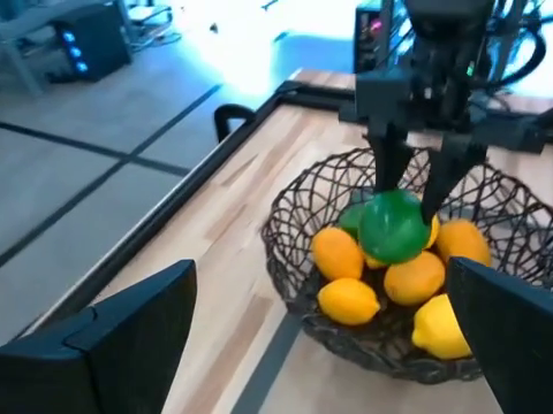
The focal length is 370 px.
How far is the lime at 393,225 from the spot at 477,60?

Approx. 15.5 cm.

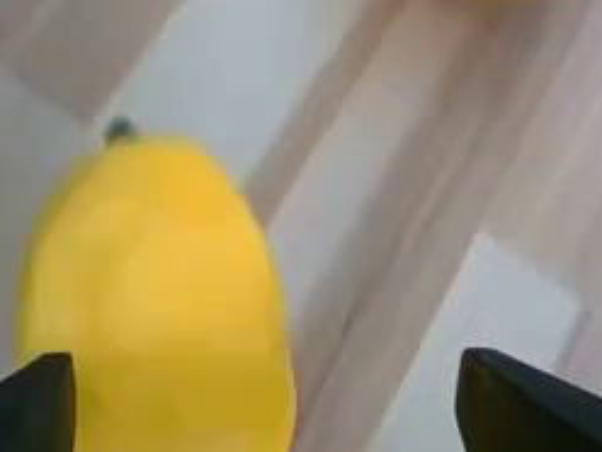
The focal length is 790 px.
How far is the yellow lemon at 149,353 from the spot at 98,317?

Approx. 1.0 cm.

